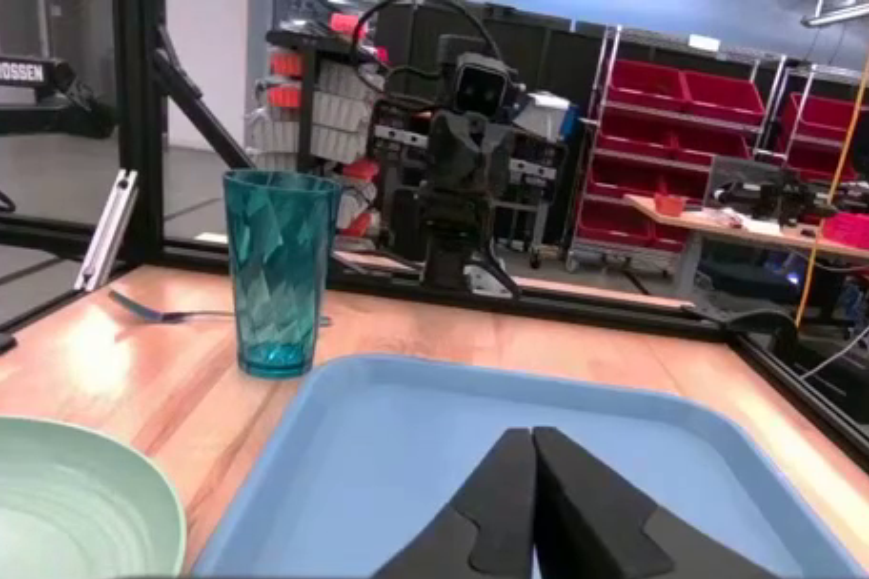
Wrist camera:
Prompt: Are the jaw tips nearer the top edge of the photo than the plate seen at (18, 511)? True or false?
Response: True

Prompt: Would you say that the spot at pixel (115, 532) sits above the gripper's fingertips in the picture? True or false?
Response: False

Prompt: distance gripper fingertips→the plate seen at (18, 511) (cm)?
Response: Around 32.6 cm

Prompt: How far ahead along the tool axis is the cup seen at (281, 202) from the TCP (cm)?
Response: Around 35.4 cm

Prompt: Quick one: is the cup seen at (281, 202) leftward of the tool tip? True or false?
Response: True

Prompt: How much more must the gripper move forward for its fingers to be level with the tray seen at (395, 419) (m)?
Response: Around 0.317 m

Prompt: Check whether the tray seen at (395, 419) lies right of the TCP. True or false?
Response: False

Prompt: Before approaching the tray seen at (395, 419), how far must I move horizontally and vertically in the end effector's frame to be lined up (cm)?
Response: 6.6 cm left, 15.9 cm down

